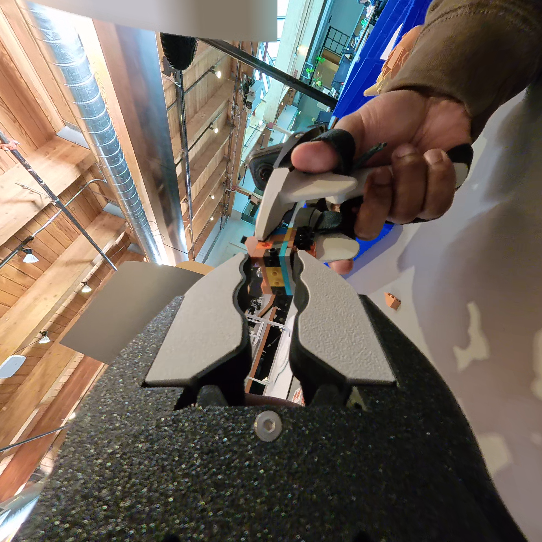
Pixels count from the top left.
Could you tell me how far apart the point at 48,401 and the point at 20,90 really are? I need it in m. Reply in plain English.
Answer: From the point at 48,401 to the point at 20,90 it is 4.18 m.
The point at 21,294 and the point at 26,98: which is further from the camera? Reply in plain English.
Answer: Of the point at 21,294 and the point at 26,98, the one with the larger depth is the point at 21,294.
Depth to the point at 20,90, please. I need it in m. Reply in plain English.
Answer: Relative to the camera, the point at 20,90 sits at a depth of 1.99 m.
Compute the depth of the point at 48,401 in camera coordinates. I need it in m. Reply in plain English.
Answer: In this image, the depth of the point at 48,401 is roughly 3.59 m.
